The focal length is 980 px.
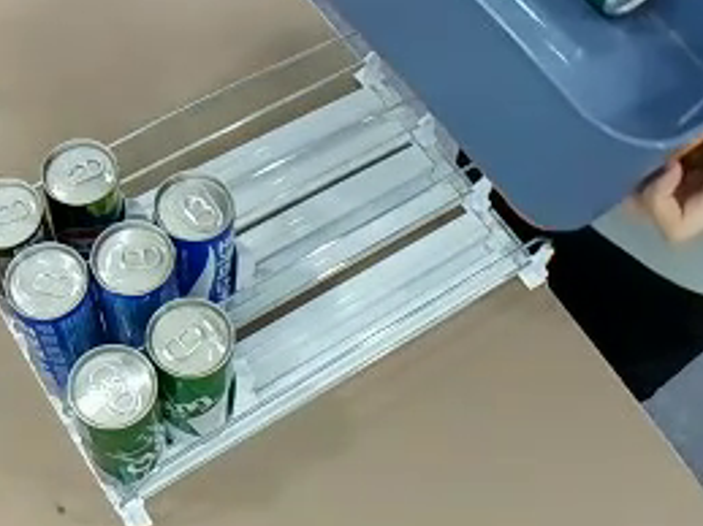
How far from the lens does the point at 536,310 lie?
759 millimetres

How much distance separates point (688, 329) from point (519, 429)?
0.28 metres

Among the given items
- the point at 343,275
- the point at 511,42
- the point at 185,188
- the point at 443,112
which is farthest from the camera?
the point at 343,275

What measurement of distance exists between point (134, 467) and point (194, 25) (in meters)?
0.43

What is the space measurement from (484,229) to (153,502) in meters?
0.34

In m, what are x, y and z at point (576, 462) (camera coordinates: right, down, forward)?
(0.168, 0.148, 0.704)

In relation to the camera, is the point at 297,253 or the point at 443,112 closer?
the point at 443,112

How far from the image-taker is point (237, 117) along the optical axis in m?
0.81

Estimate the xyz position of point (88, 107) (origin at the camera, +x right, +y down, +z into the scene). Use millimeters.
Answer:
(-222, -133, 800)

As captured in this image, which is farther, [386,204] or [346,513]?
[386,204]

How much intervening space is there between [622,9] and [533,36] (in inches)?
2.43

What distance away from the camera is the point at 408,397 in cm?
71.1

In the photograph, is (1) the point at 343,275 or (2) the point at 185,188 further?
(1) the point at 343,275

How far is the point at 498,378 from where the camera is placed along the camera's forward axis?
2.389ft

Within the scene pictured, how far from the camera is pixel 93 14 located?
849 mm

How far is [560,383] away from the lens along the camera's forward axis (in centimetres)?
73.2

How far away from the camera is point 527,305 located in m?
0.76

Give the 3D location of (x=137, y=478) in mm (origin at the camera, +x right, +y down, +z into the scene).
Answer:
(-142, 142, 626)

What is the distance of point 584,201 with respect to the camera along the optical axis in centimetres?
47.2

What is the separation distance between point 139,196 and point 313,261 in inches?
5.79

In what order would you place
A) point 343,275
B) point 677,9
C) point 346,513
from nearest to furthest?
point 677,9, point 346,513, point 343,275

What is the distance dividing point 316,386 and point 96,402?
0.20 metres

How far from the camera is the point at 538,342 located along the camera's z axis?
0.75 meters
